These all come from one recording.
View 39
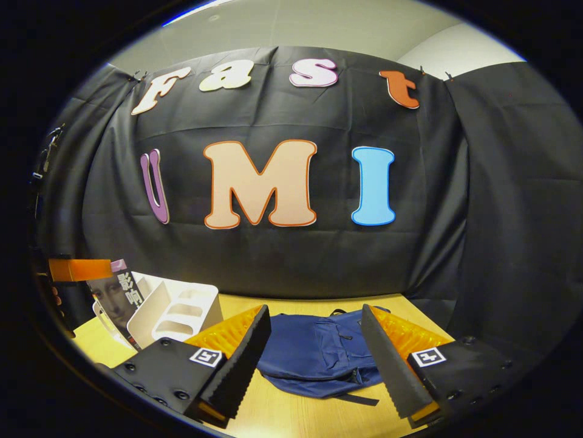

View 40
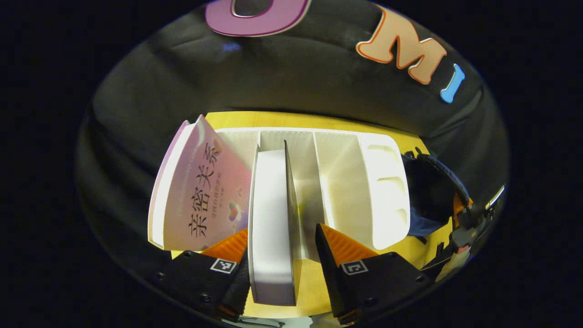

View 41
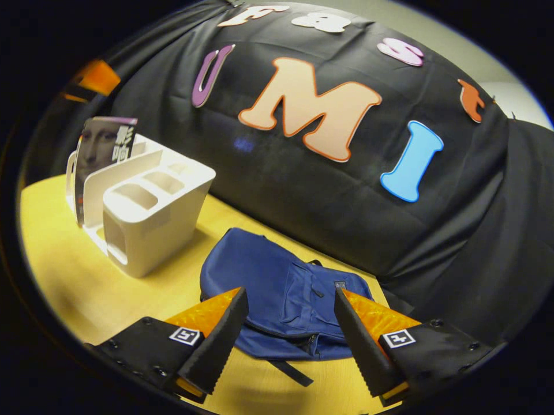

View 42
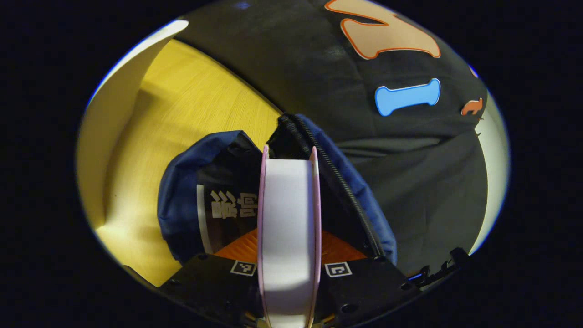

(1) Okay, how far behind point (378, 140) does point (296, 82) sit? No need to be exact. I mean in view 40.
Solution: 9 cm
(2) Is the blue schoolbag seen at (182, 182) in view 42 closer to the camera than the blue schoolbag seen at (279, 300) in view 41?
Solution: Yep
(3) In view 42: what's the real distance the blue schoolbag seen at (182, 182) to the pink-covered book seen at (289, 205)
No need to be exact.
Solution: 17 cm
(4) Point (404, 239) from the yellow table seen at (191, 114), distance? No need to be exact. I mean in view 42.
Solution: 104 cm
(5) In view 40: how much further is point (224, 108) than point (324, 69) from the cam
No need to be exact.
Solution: 17 cm
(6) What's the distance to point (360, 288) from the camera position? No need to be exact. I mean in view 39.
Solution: 66 cm
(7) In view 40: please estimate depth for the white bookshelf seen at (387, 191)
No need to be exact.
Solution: 21 cm
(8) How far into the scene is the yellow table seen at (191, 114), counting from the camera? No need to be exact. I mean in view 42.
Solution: 22 cm
